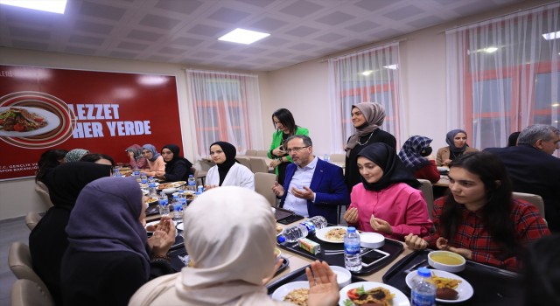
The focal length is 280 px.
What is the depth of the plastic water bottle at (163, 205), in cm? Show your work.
Edges: (161, 191), (165, 216)
Actual size ≈ 21.4 cm
Size in pixels = √((165 − 161)² + (216 − 191)²) = 25 px
Distance from the camera = focal length × actual size / size in pixels = 280 × 21.4 / 25 = 239.7 cm
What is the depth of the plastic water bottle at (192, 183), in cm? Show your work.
Edges: (191, 174), (192, 190)
Actual size ≈ 20.5 cm
Size in pixels = √((192 − 191)² + (190 − 174)²) = 16 px
Distance from the camera = focal length × actual size / size in pixels = 280 × 20.5 / 16 = 358.8 cm
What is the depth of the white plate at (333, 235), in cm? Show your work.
Edges: (314, 234), (345, 234)
Actual size ≈ 18.4 cm
Size in pixels = 345 − 314 = 31 px
Distance from the camera = focal length × actual size / size in pixels = 280 × 18.4 / 31 = 166.2 cm
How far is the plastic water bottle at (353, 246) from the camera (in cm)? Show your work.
Edges: (351, 226), (353, 272)
Actual size ≈ 20.9 cm
Size in pixels = √((353 − 351)² + (272 − 226)²) = 46 px
Distance from the camera = focal length × actual size / size in pixels = 280 × 20.9 / 46 = 127.2 cm
